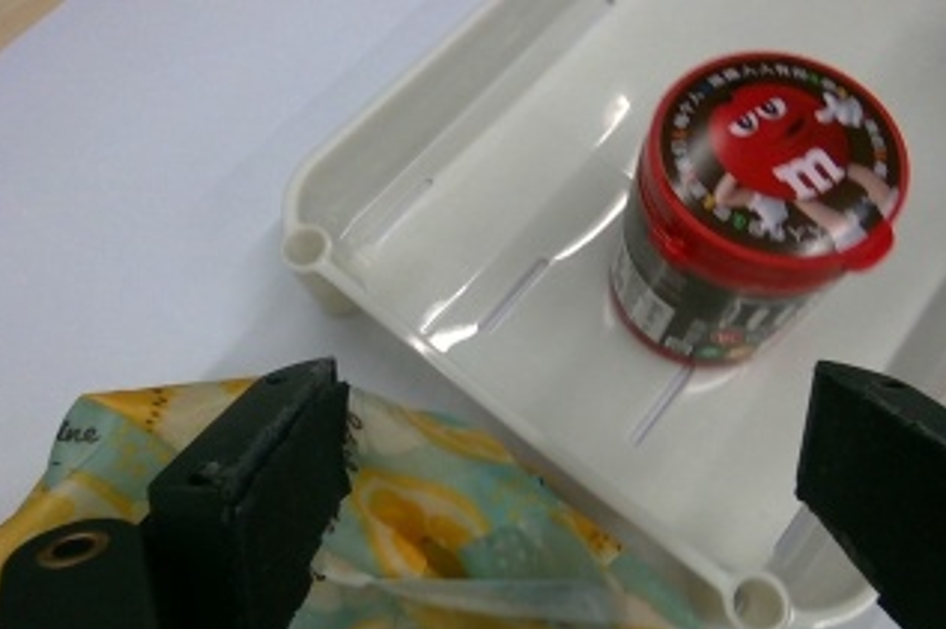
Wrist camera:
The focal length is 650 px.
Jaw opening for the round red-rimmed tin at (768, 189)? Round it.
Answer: 6 cm
